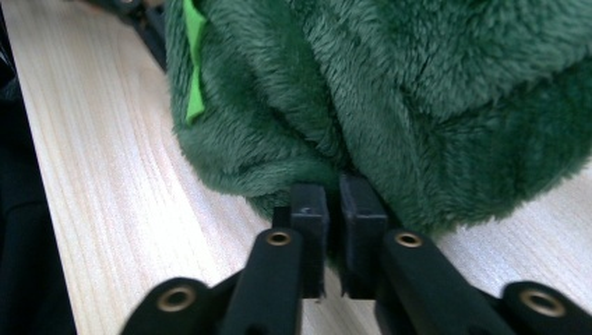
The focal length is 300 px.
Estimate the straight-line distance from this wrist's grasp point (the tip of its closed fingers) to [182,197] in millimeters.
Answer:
63

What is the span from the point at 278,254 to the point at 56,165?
150mm

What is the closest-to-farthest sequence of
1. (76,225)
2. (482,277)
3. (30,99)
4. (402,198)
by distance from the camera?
(402,198) → (482,277) → (76,225) → (30,99)

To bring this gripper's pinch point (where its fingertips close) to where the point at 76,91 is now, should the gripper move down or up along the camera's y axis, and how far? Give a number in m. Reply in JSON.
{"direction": "up", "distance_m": 0.051}

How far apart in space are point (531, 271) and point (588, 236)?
0.076 ft

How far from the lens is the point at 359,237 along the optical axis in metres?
0.07

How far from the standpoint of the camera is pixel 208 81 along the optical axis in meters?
0.09

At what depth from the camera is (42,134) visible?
16.5 centimetres

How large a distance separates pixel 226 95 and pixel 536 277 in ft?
0.38

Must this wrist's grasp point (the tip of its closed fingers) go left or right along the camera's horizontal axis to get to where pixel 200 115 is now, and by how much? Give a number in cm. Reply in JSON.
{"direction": "left", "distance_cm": 3.7}

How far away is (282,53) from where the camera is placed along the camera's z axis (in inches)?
3.40

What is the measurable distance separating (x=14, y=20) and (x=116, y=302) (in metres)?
0.23

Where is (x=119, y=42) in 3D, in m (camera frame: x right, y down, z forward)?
(-0.109, -0.077, 0.186)

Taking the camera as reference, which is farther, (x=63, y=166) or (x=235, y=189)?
(x=63, y=166)

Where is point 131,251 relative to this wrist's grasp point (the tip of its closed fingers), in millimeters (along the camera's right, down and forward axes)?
(-78, 29, 15)

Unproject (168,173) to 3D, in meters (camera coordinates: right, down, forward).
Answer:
(-0.059, 0.003, 0.140)

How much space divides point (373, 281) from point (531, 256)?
67 millimetres

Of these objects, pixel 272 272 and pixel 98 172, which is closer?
pixel 272 272

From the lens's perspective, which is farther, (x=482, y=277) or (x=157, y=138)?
(x=157, y=138)

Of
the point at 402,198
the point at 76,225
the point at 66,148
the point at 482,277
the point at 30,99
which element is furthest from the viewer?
the point at 30,99

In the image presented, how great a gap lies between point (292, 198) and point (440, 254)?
0.04 meters

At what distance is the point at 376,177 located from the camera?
3.28 inches

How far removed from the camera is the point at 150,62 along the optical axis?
0.569ft

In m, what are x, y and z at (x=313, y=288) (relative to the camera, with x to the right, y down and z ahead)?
(0.004, 0.030, 0.075)

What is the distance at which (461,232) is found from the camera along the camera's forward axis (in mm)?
109

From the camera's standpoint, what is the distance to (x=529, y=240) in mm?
105

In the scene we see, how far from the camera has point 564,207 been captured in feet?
0.35
